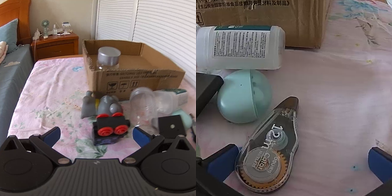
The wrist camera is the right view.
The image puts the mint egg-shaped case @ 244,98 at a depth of 6.4 inches.
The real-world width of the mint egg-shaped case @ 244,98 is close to 1.9 inches.
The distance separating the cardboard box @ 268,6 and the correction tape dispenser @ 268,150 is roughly 6.0 inches.
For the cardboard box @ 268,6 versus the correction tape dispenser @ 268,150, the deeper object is the cardboard box.
